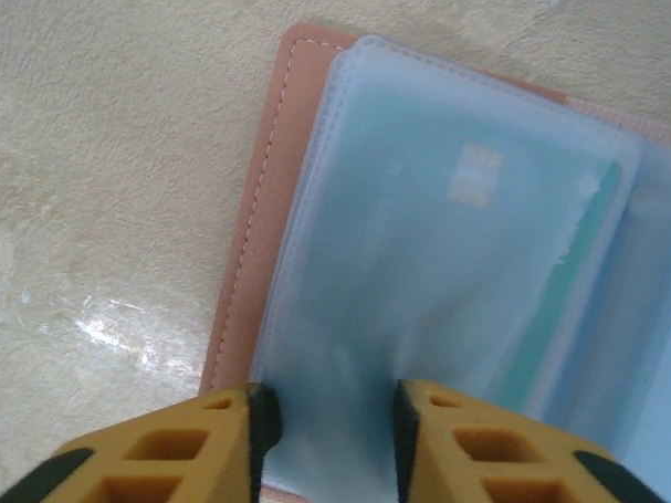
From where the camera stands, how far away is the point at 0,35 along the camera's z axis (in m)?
0.092

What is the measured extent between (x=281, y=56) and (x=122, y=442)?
0.078 meters

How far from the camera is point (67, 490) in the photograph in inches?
2.16

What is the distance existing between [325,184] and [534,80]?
52 millimetres

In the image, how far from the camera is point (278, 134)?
0.094 m

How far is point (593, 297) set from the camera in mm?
87

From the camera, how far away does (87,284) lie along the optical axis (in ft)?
0.328

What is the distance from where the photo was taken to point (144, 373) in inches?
4.04

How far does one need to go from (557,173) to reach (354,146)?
37mm

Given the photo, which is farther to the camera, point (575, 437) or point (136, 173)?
point (136, 173)

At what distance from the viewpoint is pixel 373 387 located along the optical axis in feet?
0.287

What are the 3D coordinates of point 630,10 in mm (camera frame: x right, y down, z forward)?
(61, -50, 89)

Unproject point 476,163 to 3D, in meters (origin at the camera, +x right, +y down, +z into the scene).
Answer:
(0.025, -0.016, 0.078)

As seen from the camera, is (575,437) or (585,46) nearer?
(575,437)

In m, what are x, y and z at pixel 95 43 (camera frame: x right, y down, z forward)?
(-0.052, -0.045, 0.092)

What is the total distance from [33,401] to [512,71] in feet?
0.441

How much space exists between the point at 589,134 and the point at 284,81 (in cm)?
6.1

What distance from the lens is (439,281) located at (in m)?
0.083

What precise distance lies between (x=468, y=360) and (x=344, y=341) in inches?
0.98

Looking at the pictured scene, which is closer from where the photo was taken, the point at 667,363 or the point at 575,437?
the point at 575,437

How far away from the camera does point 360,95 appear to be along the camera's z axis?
7.6cm
